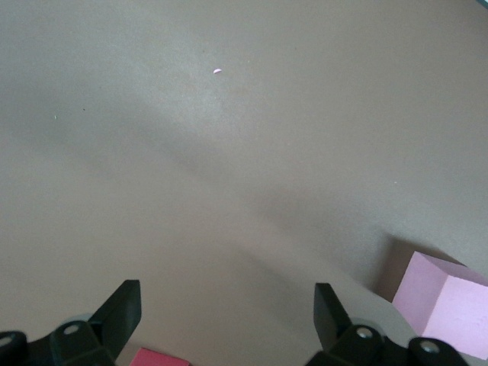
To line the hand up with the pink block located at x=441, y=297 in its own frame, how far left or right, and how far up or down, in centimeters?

Right by 17.7 centimeters / down by 4.1 centimeters

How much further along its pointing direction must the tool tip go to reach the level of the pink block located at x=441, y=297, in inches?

3.3 inches

